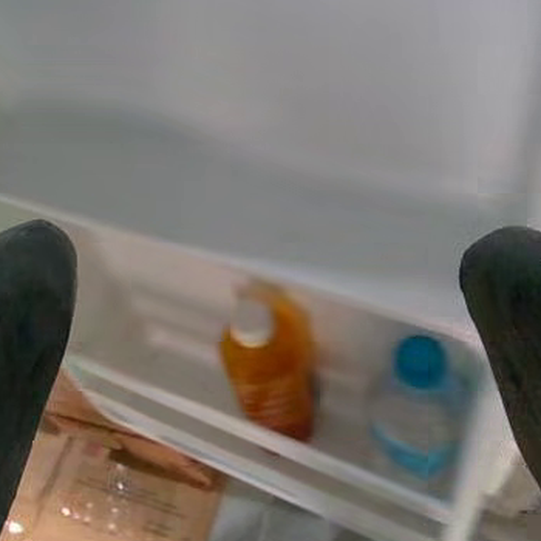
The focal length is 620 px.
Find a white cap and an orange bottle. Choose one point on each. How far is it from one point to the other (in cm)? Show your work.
White cap: pixel (252, 325), depth ≈ 41.1 cm
Orange bottle: pixel (263, 353), depth ≈ 41.5 cm
Difference across the image ≈ 2.1 cm
Depth difference = 41.5 − 41.1 = 0.4 cm
Total distance = √(difference across the image² + depth difference²) = √(2.1² + 0.4²) = 2.1 cm
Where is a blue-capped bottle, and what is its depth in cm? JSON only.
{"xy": [413, 404], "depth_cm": 36.8}
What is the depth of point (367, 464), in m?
0.442
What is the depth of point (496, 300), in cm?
9.1
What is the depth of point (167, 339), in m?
0.577
